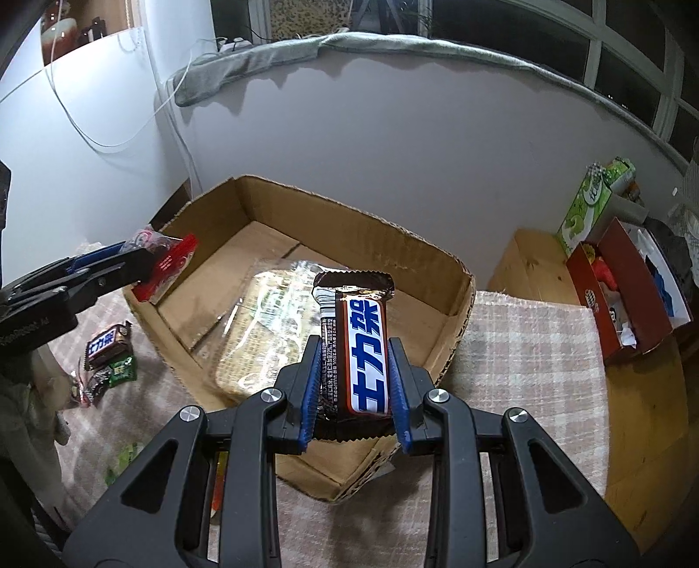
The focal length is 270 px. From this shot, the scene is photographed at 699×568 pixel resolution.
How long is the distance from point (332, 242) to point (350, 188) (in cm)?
44.3

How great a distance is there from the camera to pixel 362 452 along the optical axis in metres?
0.150

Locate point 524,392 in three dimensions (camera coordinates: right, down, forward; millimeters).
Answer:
(138, 92, 167)

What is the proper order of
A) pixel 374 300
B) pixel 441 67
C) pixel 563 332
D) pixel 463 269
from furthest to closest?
pixel 441 67
pixel 563 332
pixel 463 269
pixel 374 300

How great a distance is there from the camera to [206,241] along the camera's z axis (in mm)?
259

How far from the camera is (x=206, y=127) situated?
54.7 cm

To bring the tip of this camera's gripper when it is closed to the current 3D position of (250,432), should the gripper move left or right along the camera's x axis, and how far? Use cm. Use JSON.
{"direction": "left", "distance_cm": 2.7}

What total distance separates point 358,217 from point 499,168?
0.504m

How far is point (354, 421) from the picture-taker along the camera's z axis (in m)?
0.092

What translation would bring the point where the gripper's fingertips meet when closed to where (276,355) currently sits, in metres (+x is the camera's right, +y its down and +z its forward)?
(-0.048, 0.013, 0.031)

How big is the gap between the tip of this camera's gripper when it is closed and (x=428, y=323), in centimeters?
9.9

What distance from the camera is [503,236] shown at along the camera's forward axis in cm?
67.1

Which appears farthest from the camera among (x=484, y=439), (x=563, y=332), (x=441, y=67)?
(x=441, y=67)

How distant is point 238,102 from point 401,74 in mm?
370

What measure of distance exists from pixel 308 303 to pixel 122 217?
0.610 meters

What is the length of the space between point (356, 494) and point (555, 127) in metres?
0.703

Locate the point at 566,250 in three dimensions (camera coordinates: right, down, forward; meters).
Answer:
(0.594, -0.072, 0.565)

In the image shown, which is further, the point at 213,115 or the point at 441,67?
the point at 213,115

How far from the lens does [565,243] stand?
569mm

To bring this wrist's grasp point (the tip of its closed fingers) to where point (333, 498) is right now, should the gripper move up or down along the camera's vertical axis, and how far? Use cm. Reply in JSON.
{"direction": "down", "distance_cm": 6.3}

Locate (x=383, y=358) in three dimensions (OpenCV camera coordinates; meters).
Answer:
(0.013, 0.032, 0.102)

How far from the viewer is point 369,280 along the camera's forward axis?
132 millimetres

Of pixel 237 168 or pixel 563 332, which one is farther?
pixel 237 168

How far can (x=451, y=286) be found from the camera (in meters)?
0.190

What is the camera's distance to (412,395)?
7.7 cm

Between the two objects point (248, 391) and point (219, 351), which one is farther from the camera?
point (219, 351)

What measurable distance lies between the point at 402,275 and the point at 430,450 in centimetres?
16.1
